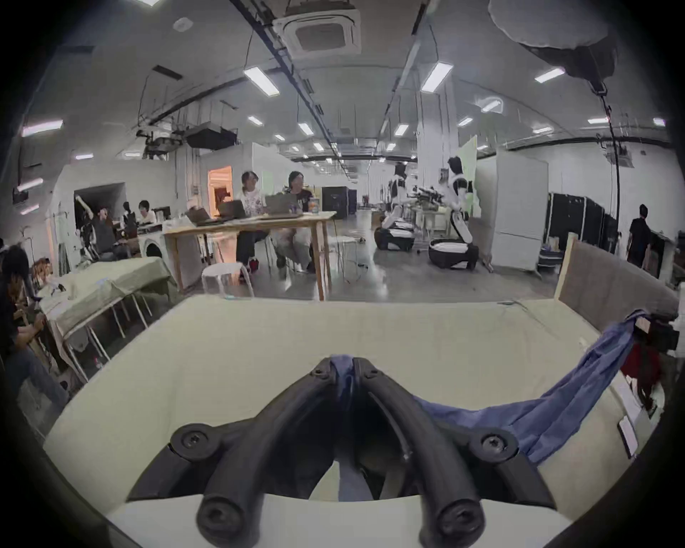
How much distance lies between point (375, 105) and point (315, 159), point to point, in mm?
approx 3177 millimeters
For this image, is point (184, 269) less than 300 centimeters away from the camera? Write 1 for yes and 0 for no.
1
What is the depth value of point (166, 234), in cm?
Close to 151.3 centimeters.
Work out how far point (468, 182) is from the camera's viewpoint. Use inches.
Somewhere near 85.6 inches.
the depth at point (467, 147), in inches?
104.4 inches.
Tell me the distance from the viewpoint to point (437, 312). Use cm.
Around 71.9 centimeters.
